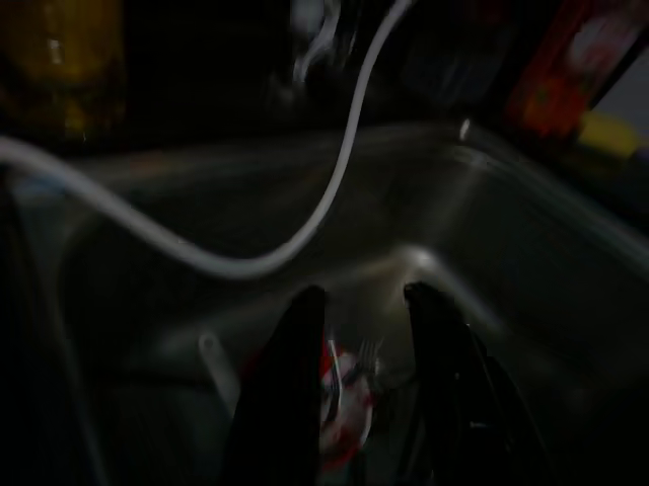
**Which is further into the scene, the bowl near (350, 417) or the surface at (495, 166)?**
That's the surface at (495, 166).

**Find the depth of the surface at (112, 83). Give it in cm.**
30.3 cm from the camera.

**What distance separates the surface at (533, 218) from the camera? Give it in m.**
0.505 m.

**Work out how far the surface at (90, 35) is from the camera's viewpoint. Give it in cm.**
Around 27.4 cm.

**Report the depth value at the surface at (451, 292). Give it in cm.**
The surface at (451, 292) sits about 58.5 cm away.

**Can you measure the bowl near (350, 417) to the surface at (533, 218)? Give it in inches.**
Looks like 12.9 in.

